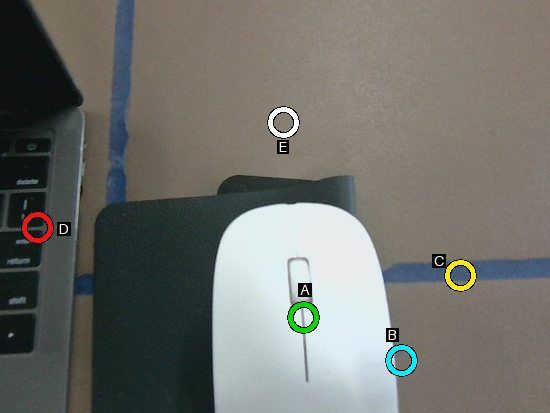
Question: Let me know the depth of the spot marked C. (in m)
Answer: 0.208

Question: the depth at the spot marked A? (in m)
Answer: 0.142

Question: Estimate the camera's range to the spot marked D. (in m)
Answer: 0.196

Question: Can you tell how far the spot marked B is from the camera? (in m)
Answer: 0.196

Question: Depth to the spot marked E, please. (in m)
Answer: 0.225

